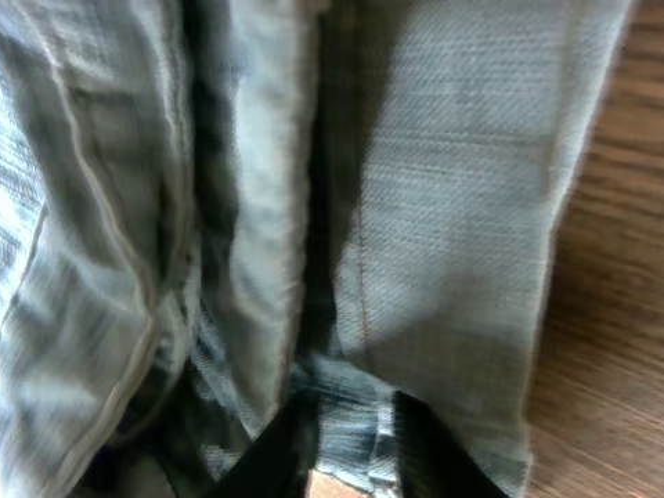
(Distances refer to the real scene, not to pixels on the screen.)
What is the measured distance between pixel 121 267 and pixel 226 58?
0.05 meters

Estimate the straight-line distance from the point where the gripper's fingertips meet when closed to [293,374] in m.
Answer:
0.02

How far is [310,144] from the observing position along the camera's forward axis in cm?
7.7

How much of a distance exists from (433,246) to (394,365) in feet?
0.09

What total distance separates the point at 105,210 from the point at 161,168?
16 mm

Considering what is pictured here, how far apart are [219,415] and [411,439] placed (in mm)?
71

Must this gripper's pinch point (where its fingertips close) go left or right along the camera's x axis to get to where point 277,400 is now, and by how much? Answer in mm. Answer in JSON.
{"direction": "left", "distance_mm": 18}

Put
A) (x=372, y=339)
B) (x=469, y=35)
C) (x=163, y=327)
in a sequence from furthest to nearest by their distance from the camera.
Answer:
(x=163, y=327)
(x=372, y=339)
(x=469, y=35)

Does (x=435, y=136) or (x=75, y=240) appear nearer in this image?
(x=435, y=136)

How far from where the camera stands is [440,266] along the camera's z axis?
0.07 meters

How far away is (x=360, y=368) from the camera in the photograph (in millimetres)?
92

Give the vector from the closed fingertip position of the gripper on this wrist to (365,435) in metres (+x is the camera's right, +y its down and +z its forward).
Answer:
(0.002, 0.007, 0.005)

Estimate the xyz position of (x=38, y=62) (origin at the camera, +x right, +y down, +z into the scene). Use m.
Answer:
(-0.057, -0.036, 0.090)

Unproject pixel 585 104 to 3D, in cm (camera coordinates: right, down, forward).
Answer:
(3.4, -1.9, 5.7)

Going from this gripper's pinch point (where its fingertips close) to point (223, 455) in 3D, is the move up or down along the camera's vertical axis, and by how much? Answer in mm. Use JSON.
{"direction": "down", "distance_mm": 25}

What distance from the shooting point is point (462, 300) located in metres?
0.07

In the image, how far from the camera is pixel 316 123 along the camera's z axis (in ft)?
0.25

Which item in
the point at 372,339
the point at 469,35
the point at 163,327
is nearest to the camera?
the point at 469,35

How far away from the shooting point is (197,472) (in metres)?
0.14

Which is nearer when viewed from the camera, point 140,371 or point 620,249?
point 620,249

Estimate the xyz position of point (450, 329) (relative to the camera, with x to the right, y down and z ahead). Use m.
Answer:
(0.021, 0.014, 0.078)

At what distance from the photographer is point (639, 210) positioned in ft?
0.20

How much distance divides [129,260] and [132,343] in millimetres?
22

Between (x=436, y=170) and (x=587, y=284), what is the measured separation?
30 mm

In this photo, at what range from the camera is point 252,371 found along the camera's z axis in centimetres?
10.3

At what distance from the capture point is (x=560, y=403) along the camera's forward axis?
79mm

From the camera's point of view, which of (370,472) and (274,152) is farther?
(370,472)
